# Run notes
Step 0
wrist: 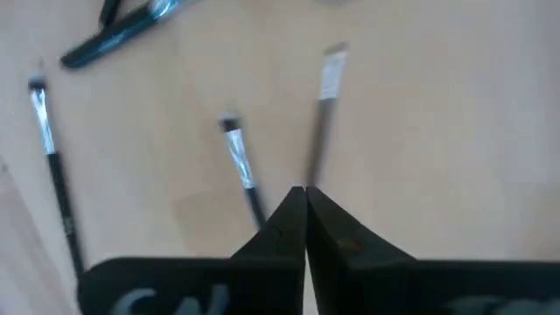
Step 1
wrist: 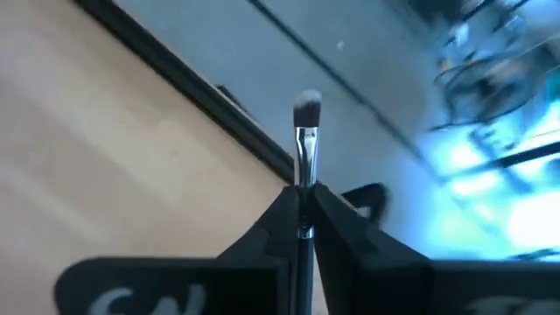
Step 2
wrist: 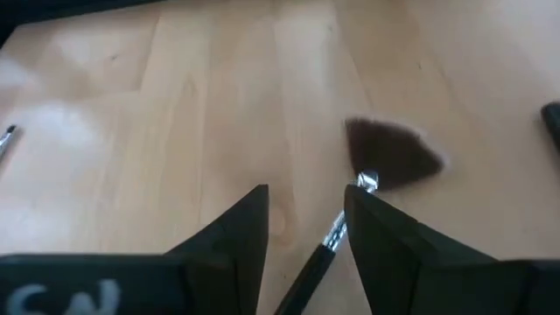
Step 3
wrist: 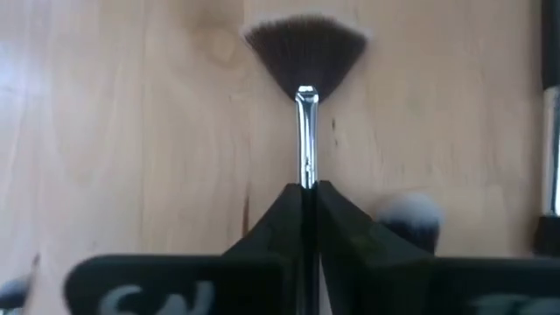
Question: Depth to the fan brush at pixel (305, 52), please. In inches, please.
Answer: Approximately 4.3 inches.

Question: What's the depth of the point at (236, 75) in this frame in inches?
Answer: Approximately 4.3 inches.

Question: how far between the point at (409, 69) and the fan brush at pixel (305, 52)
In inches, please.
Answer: Approximately 1.6 inches.

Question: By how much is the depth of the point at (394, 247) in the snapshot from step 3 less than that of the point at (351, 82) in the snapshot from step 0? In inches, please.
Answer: 5.3 inches.

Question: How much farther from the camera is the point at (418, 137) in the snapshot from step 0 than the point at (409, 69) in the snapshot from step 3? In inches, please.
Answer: 3.7 inches.

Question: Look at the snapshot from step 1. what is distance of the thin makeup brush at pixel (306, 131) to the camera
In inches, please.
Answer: Approximately 4.1 inches.

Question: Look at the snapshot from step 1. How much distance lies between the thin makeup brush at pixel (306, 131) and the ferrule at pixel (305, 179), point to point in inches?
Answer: Approximately 0.7 inches.

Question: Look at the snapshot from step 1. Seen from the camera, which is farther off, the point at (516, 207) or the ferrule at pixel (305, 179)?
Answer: The point at (516, 207).

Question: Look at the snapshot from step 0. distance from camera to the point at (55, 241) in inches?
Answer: Approximately 7.9 inches.

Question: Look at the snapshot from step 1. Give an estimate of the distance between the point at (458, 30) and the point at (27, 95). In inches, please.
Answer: Approximately 142.5 inches.

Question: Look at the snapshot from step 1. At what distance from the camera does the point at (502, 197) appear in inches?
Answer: Approximately 93.6 inches.

